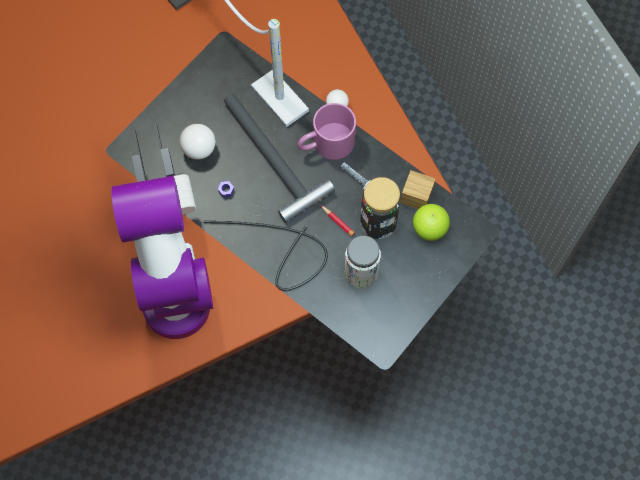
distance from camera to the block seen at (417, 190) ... 1.96 m
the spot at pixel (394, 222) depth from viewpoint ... 1.93 m
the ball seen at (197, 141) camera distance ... 1.98 m
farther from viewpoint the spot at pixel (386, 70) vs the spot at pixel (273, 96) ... The spot at pixel (386, 70)
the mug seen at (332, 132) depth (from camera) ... 2.05 m
